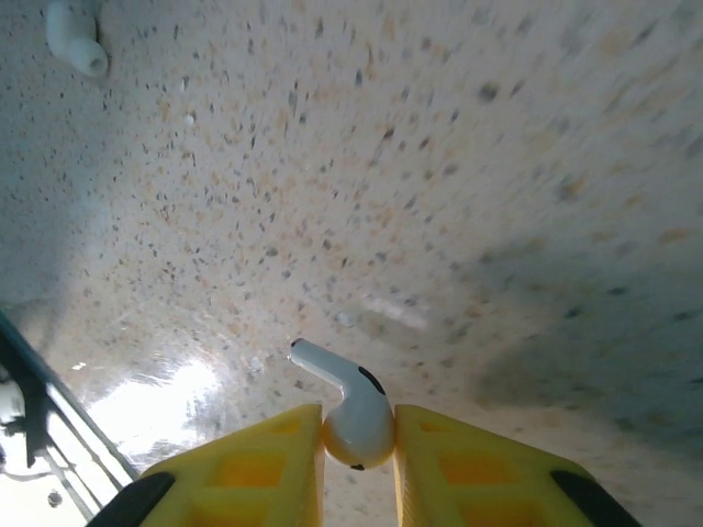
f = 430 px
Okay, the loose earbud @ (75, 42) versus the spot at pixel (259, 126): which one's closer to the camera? the spot at pixel (259, 126)
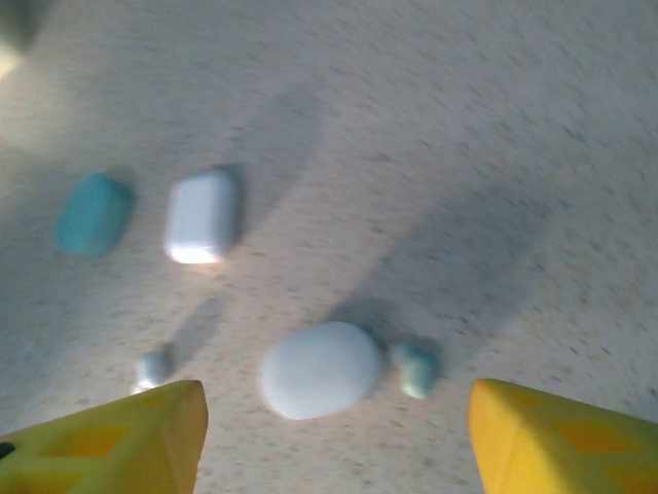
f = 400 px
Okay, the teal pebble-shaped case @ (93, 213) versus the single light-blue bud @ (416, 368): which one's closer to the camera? the single light-blue bud
